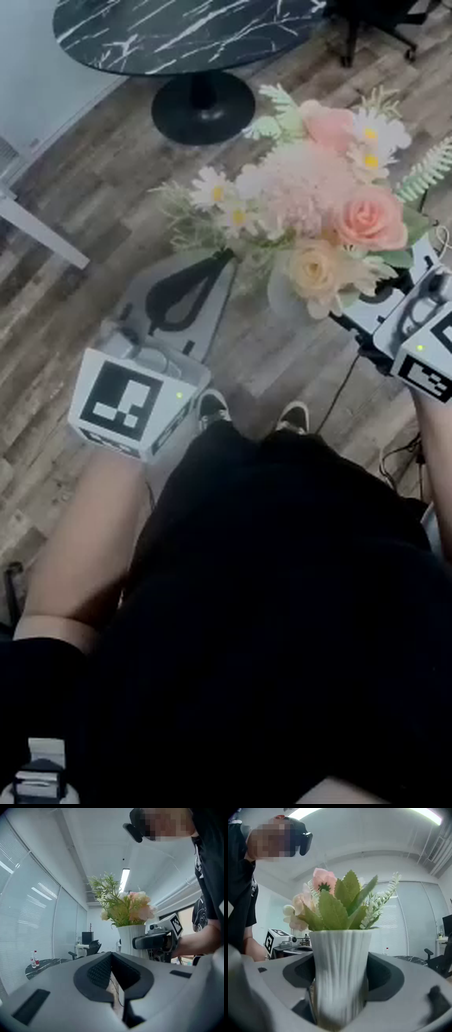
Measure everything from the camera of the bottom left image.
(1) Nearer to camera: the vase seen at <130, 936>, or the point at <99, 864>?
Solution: vase seen at <130, 936>
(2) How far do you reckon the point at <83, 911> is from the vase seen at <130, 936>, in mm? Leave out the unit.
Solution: 3215
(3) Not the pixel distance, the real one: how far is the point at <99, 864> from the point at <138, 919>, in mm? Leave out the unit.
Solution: 2666
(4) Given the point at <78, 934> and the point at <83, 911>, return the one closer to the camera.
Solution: point at <78, 934>
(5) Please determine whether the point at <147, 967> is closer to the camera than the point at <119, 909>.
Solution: yes
